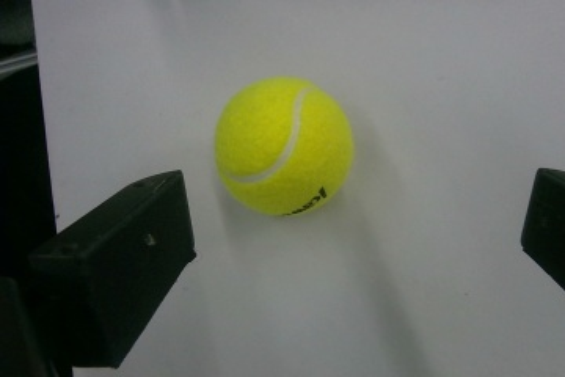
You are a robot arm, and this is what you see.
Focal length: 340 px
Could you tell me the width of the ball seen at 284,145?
62mm.
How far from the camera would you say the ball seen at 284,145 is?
138mm.
